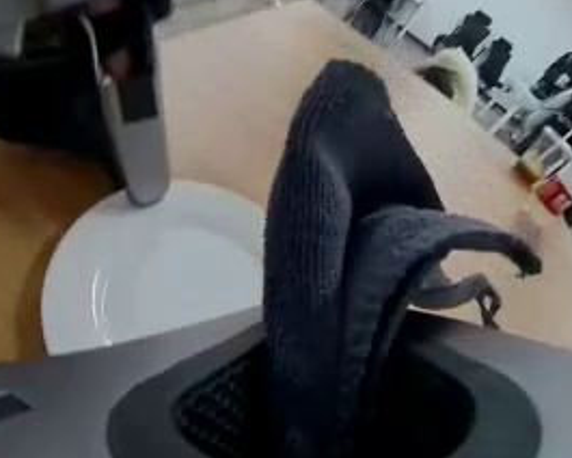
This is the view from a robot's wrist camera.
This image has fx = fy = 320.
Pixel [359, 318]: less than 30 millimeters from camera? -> No.
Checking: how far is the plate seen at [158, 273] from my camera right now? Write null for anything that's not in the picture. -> Around 182 millimeters.
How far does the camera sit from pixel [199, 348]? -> It's about 82 millimeters away.
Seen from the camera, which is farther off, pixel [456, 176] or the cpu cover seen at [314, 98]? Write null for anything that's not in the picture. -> null
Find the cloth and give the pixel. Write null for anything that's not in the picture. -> [337, 225]
